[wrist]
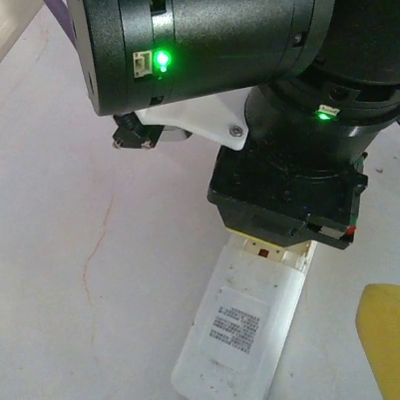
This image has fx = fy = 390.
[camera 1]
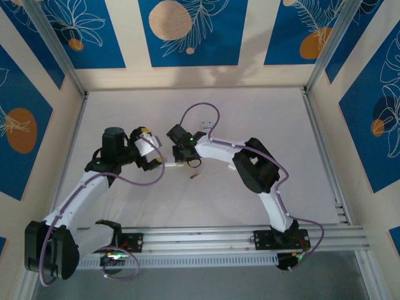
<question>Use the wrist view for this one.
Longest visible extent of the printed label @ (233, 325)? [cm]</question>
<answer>Maybe 4.7 centimeters.</answer>
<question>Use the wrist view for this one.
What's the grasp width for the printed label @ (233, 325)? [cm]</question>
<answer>Probably around 2.9 centimeters.</answer>
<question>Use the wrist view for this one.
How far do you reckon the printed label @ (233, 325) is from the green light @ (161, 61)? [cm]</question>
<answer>Estimated: 19.7 centimeters.</answer>
